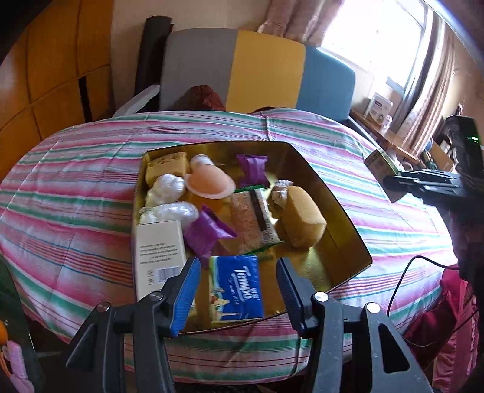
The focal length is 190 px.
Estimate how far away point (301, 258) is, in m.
0.247
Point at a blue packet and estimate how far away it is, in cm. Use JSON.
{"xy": [234, 287], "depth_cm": 17.8}
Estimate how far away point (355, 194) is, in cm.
37.8
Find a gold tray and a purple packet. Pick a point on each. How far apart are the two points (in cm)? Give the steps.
Gold tray: pixel (340, 255), depth ≈ 24.9 cm
Purple packet: pixel (202, 235), depth ≈ 20.6 cm
Gap in the image plane ≈ 20.2 cm
Depth gap = 24.9 - 20.6 = 4.3 cm
Distance = √(gap in the image plane² + depth gap²) = √(20.2² + 4.3²) = 20.7 cm
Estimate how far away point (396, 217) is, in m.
0.363
